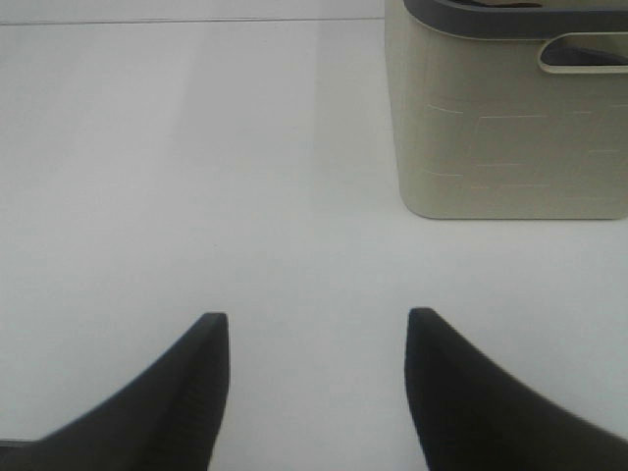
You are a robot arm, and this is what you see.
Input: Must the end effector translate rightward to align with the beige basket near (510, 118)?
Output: Yep.
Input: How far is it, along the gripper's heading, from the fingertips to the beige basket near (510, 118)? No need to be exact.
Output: Counting only the direction the gripper points, the beige basket near (510, 118) is ahead of the jaw tips by 10 inches.
